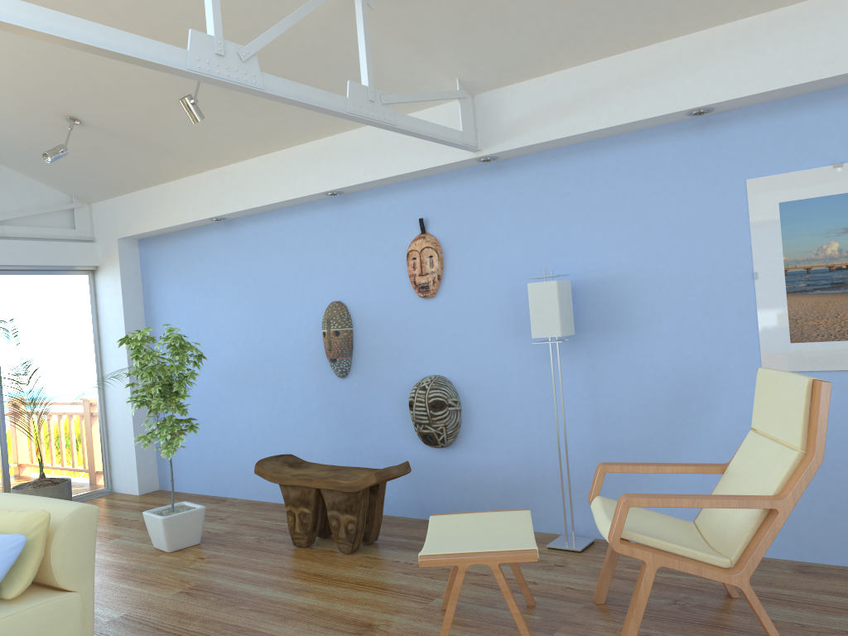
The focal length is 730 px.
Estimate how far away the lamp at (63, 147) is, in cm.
503.1
